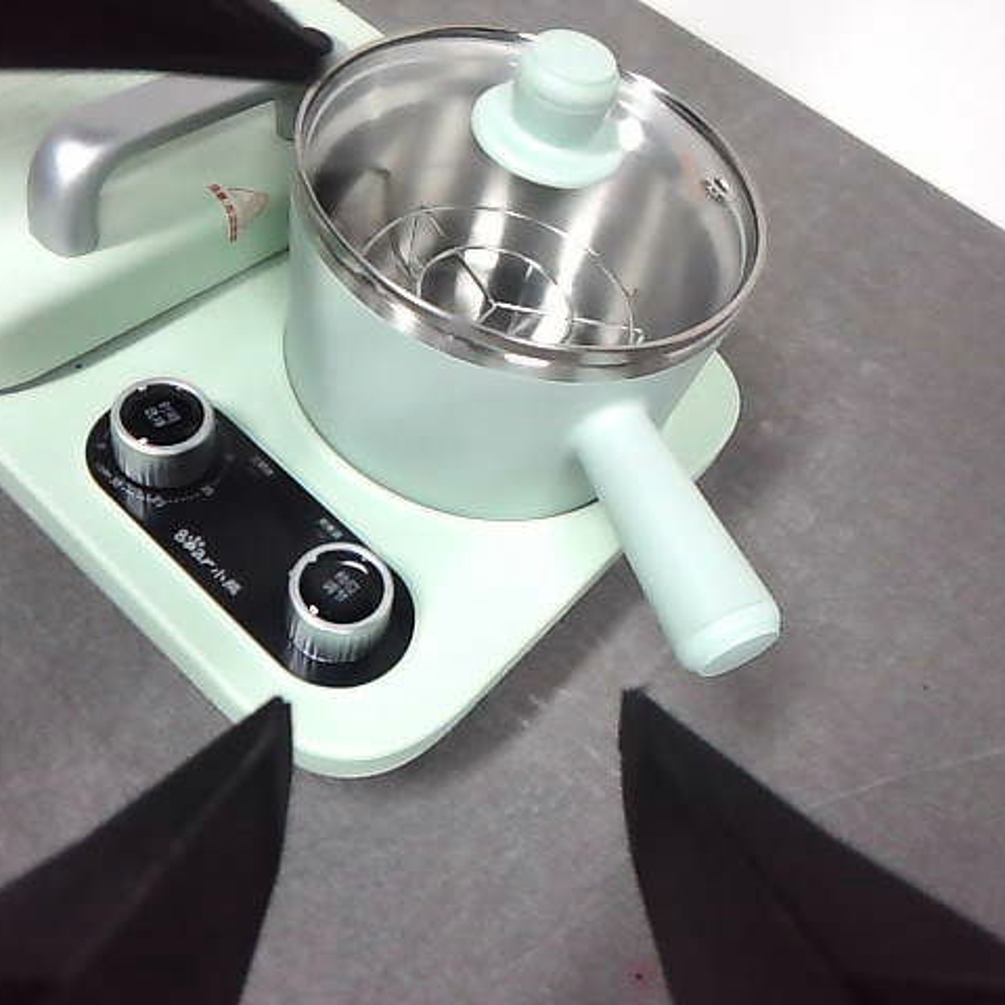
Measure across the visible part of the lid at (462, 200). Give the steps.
Physical size ~ 15.3 cm
Endpoints: (297, 194), (759, 213)
Size in the image = sqrt((759 - 297)**2 + (213 - 194)**2) = 462 px
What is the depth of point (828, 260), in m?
0.56
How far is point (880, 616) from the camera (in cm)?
42.2
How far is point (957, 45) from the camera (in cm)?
57.8
